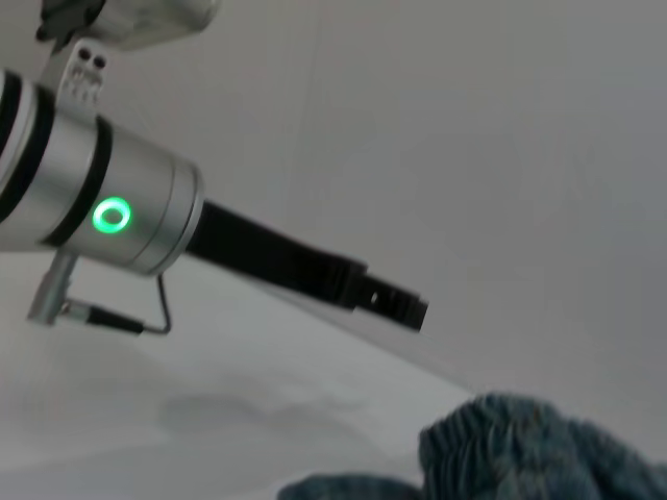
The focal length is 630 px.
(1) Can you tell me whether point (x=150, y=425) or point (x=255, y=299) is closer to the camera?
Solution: Point (x=150, y=425), it seems.
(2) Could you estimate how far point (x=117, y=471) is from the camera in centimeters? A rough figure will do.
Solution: Somewhere near 31 cm.
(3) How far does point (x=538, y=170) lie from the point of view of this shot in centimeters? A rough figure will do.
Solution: Roughly 44 cm from the viewpoint.
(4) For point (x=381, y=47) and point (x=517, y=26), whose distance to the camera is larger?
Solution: The more distant is point (x=381, y=47).
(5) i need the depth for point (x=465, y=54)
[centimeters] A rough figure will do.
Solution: I'd estimate 47 cm.
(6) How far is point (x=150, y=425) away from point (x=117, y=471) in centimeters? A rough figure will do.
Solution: About 5 cm apart.
